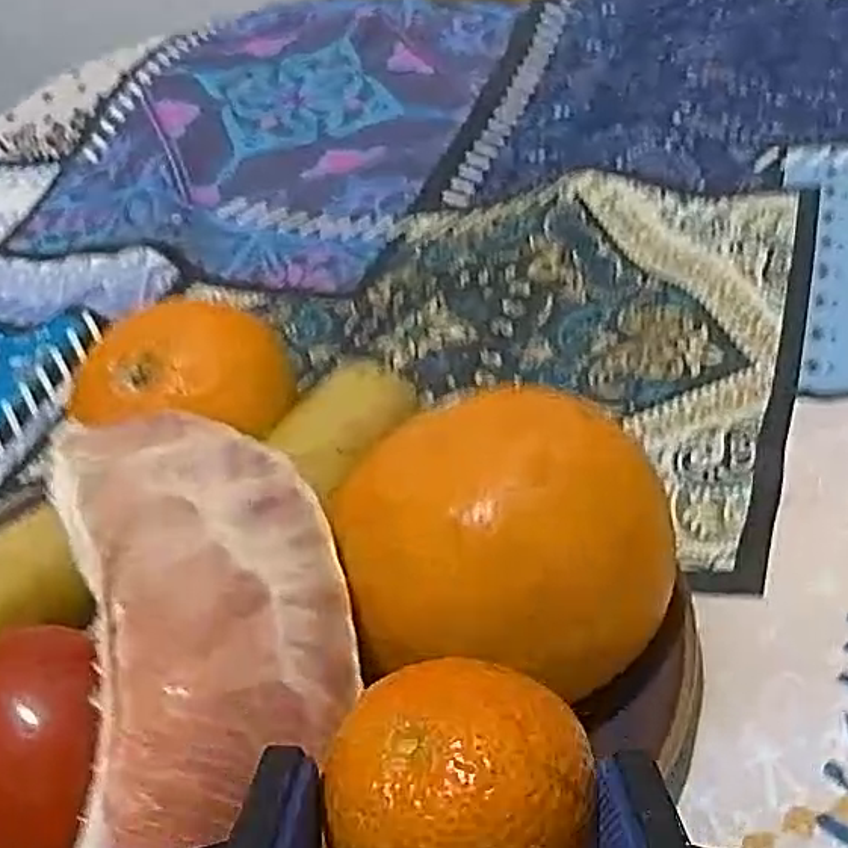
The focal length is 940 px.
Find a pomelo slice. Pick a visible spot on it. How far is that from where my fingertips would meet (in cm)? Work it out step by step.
Where the fingertips would meet: pixel (455, 811), depth ≈ 12.9 cm
Pomelo slice: pixel (203, 550), depth ≈ 14.7 cm
Forward = object depth - fingertip depth = 14.7 - 12.9 = 1.8 cm
Right of the fingertips ≈ -4.0 cm
Down from the fingertips ≈ -3.7 cm
Distance = √(forward² + right² + down²) = √(1.8² + (-4.0)² + (-3.7)²) = 5.7 cm
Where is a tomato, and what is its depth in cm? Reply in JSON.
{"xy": [9, 727], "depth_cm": 13.1}
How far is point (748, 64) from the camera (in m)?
0.344
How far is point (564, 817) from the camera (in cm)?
11.0
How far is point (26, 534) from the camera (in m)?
0.189
